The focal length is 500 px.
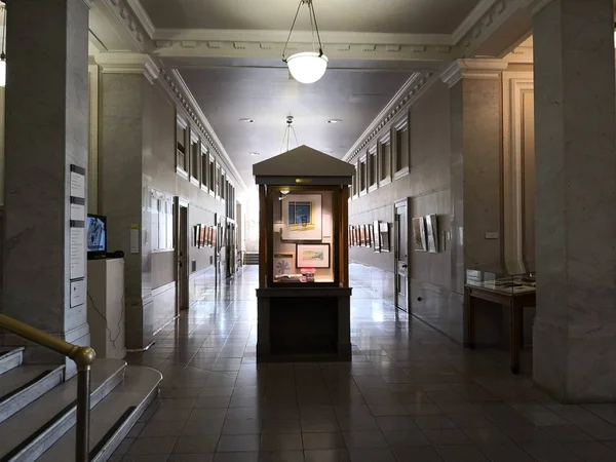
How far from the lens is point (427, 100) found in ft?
28.3

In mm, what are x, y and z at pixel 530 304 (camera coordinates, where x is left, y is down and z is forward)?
(-2500, 826, 5621)

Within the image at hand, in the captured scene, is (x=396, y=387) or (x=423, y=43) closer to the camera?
(x=396, y=387)

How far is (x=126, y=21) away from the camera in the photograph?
608 centimetres

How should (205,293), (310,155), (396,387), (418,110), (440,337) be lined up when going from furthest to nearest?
(205,293) → (418,110) → (440,337) → (310,155) → (396,387)

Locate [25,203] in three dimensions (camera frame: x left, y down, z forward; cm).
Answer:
(249, -24, 441)

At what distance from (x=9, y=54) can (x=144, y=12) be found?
2238 mm

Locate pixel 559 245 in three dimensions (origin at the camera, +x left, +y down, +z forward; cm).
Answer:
(-233, 14, 463)

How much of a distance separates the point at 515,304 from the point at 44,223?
486 centimetres

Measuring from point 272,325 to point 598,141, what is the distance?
13.6 ft

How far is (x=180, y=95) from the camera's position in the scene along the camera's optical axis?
9289 millimetres

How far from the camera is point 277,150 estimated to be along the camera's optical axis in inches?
631

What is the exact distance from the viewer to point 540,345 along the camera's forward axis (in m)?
4.90

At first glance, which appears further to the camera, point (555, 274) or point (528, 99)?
point (528, 99)

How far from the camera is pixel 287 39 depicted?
6.89m

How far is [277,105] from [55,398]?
7676mm

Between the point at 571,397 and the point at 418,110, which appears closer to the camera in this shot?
the point at 571,397

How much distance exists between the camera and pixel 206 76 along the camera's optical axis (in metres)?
8.38

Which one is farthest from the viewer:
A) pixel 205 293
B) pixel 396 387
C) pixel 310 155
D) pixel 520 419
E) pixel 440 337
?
pixel 205 293

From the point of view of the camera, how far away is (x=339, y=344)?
6.17 m

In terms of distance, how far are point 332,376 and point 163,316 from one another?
3.91 meters

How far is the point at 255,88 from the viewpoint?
9086 millimetres

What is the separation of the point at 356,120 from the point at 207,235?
4809 mm
